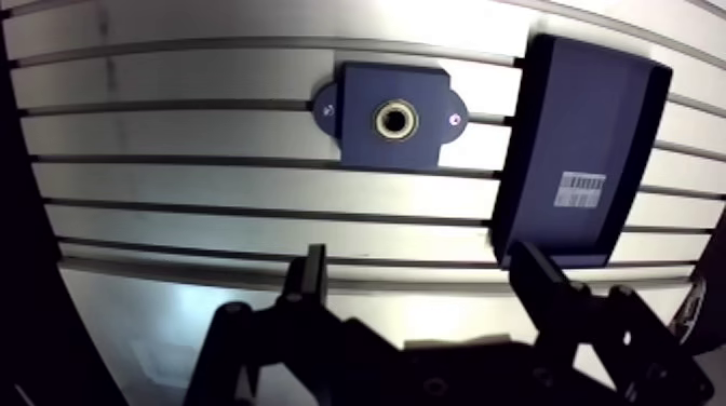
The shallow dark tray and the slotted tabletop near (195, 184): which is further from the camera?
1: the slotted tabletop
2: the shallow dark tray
1
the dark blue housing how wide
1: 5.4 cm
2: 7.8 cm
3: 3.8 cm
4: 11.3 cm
2
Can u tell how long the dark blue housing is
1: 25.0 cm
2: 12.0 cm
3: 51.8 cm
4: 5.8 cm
2
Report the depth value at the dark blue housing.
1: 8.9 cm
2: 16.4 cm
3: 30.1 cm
3
